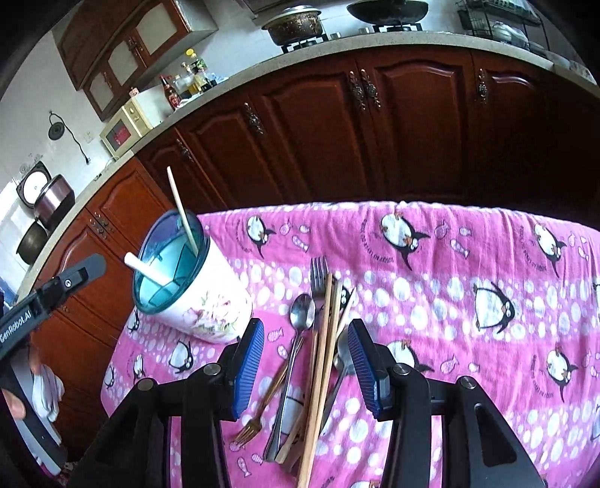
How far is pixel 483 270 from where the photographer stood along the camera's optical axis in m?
0.19

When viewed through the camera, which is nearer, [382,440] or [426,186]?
[382,440]

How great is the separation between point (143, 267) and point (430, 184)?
3.161 ft

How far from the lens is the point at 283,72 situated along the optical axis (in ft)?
1.86

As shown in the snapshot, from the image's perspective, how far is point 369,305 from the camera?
0.789 feet

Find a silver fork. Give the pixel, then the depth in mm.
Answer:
[319, 274], 282 mm

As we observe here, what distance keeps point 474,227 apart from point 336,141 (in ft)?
2.33

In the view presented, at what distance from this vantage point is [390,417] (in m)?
0.06

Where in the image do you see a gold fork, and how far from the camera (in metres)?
[259, 413], 0.205 metres

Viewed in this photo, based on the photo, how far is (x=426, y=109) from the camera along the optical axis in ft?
1.82

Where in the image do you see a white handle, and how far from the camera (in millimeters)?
[144,269], 237 millimeters

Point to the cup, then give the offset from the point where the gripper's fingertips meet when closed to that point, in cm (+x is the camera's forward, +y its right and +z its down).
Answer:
[188, 278], offset (6.9, -10.8, -2.6)

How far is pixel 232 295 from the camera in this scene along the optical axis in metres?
0.26

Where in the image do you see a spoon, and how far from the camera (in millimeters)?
(302, 312), 258 millimeters

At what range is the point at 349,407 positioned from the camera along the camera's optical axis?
18.3cm

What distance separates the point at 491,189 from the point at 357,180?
23.68 inches

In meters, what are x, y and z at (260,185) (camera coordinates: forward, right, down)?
(1.015, -0.195, -0.378)

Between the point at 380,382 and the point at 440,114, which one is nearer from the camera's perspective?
the point at 380,382

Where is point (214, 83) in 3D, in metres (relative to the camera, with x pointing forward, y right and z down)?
(0.793, -0.424, -0.880)

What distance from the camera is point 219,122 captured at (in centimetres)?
76.4

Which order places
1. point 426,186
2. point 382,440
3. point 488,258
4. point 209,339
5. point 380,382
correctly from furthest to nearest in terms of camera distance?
point 426,186 > point 209,339 > point 488,258 > point 382,440 > point 380,382

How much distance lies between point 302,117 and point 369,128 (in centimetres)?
24.2
